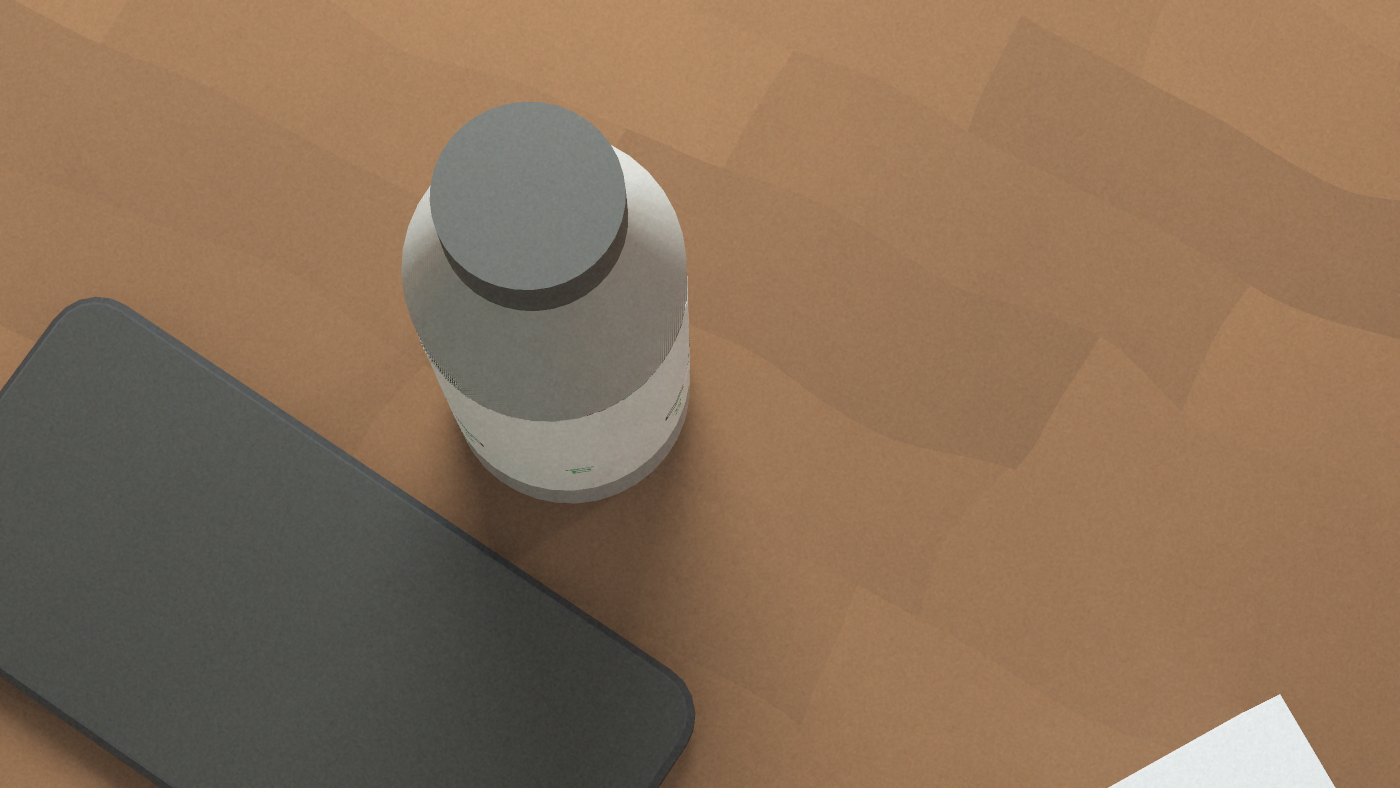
1. how far away is the bottle at (552,303) from the camera in this shot
A: 0.210 m
B: 0.412 m
C: 0.808 m
D: 0.107 m
B: 0.412 m
2. What's the spatial distance between the bottle at (552,303) and pixel (818,186)?
A: 0.145 m
B: 0.038 m
C: 0.075 m
D: 0.020 m
A: 0.145 m
3. i need the depth for pixel (1155,487)
A: 0.992 m
B: 1.848 m
C: 0.532 m
D: 0.286 m
C: 0.532 m
4. Estimate depth: pixel (462,776).
A: 0.360 m
B: 0.512 m
C: 0.178 m
D: 0.253 m
B: 0.512 m
5. What's the camera's distance to pixel (838,19)?
A: 0.201 m
B: 0.554 m
C: 0.334 m
B: 0.554 m
6. How far does pixel (818,186) lie from the point of view of this shot?
A: 0.362 m
B: 0.546 m
B: 0.546 m
